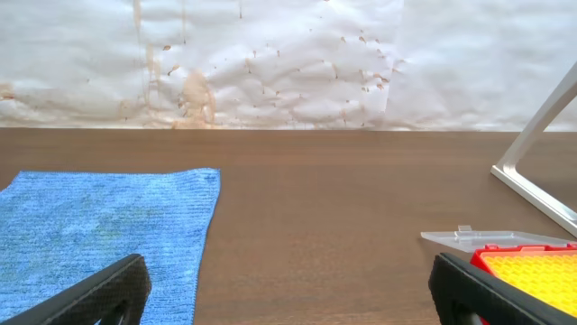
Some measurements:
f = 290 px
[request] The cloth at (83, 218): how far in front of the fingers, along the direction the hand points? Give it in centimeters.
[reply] The along-axis distance from the fingertips to the cloth at (83, 218) works out to 20 cm.
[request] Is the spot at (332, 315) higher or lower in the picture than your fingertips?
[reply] In the picture, the spot at (332, 315) appears lower than the fingertips.
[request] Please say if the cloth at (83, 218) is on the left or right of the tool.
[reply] Aligning the TCP with the cloth at (83, 218) requires a shift to the left.
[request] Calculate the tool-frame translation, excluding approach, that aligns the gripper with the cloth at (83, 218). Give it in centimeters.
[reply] To line the gripper up with the cloth at (83, 218) in its own frame, it should move 26 cm left and 14 cm down.
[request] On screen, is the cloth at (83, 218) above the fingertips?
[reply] Yes.
